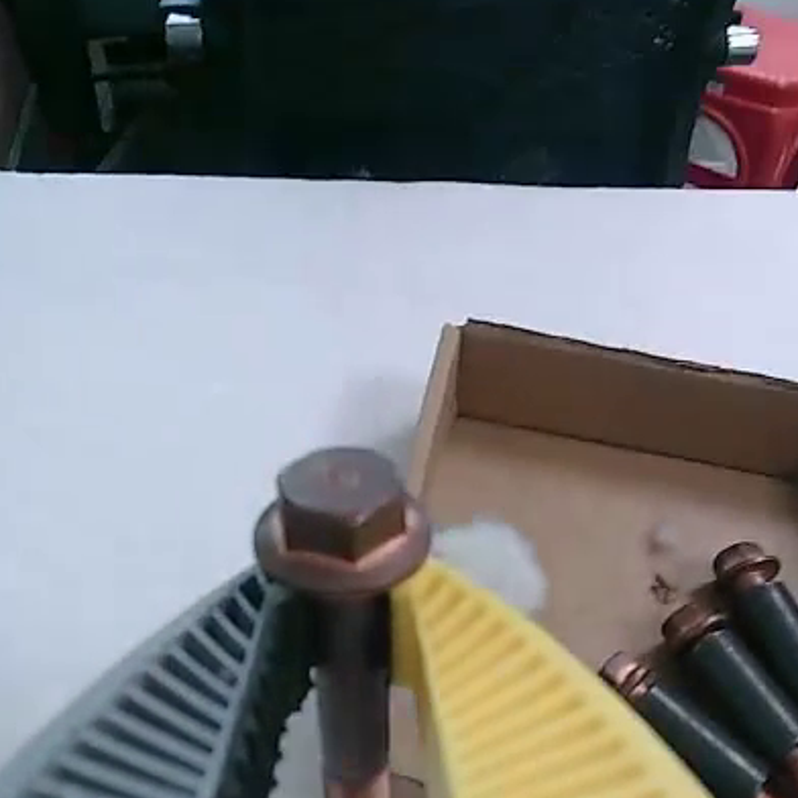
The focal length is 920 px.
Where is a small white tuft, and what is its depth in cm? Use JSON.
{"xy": [489, 550], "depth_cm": 31.5}
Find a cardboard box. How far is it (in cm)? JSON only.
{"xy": [634, 463], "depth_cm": 35.0}
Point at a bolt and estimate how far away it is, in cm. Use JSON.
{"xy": [796, 656], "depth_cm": 26.5}
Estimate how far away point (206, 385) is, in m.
0.366
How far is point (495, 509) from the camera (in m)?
0.330
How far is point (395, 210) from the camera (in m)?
0.468
